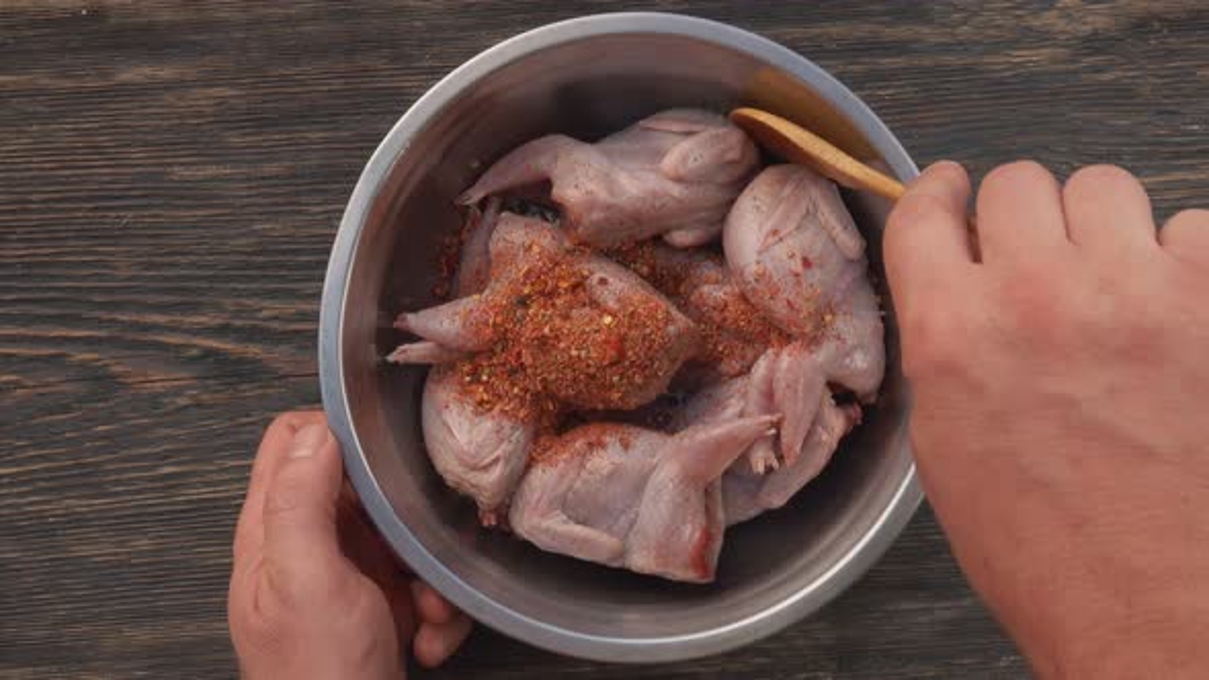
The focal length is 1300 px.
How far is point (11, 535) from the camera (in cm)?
58.6
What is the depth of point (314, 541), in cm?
47.0
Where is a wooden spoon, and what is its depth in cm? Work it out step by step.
Position in the image: (826, 158)
Endpoints: (732, 111), (980, 248)
Size in the image = sqrt((980 - 732)^2 + (248 - 111)^2) = 283 px
Physical size: about 10.7 cm
Depth = focal length * physical size / size in the image = 1300 * 10.7 / 283 = 49.2 cm
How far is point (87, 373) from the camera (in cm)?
57.9
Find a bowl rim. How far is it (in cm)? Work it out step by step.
Position in the image: (337, 351)
Endpoints: (552, 25), (619, 658)
Size in the image = sqrt((619 - 552)^2 + (658 - 25)^2) = 637 px
Physical size: about 23.4 cm
Depth = focal length * physical size / size in the image = 1300 * 23.4 / 637 = 47.8 cm
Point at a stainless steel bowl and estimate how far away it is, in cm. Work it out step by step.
Position in the image: (400, 279)
Endpoints: (517, 39), (664, 660)
Size in the image = sqrt((664 - 517)^2 + (660 - 39)^2) = 638 px
Physical size: about 24.4 cm
Depth = focal length * physical size / size in the image = 1300 * 24.4 / 638 = 49.7 cm
